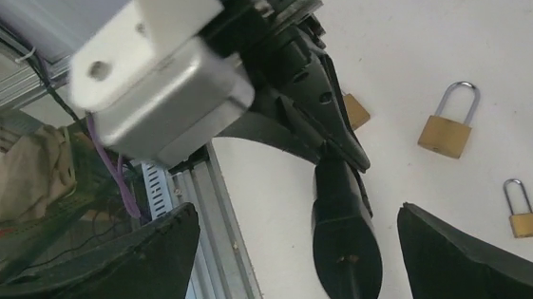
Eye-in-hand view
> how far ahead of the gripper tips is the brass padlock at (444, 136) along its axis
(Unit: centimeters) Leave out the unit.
26.1
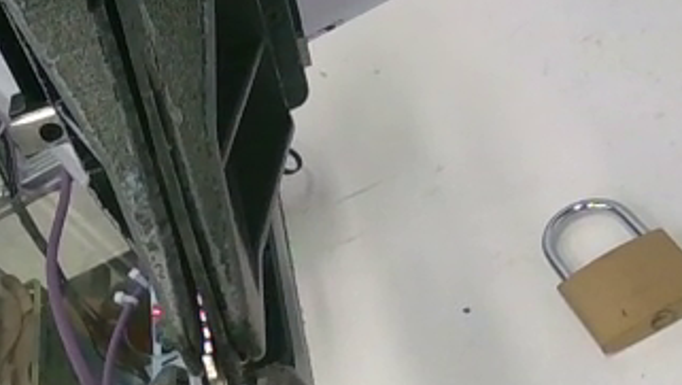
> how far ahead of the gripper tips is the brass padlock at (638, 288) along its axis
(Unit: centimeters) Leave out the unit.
20.5
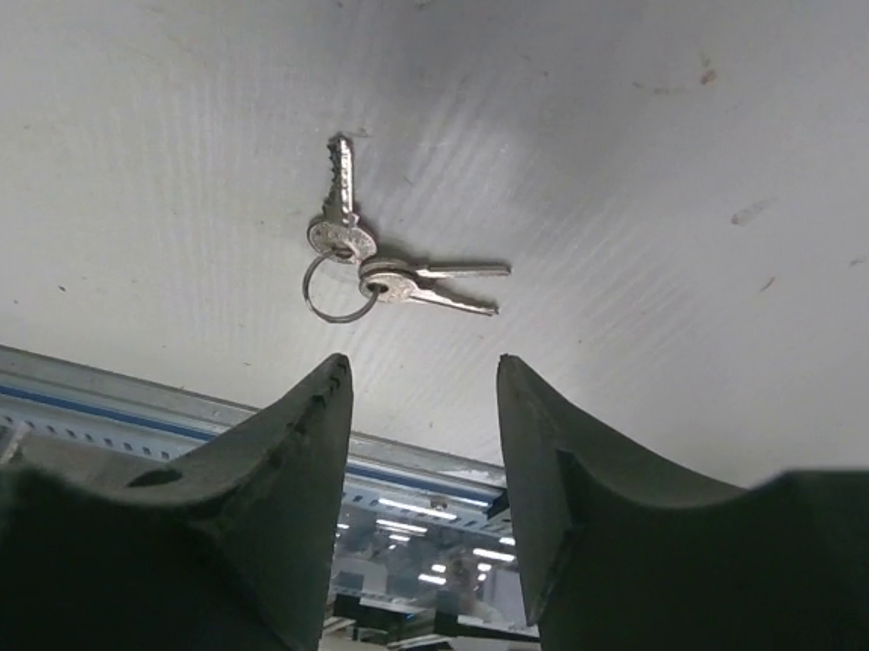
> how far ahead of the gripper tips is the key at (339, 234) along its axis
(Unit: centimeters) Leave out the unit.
3.7
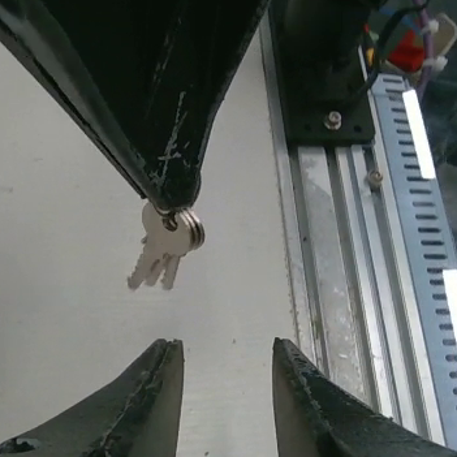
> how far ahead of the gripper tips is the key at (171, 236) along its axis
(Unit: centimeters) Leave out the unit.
3.6
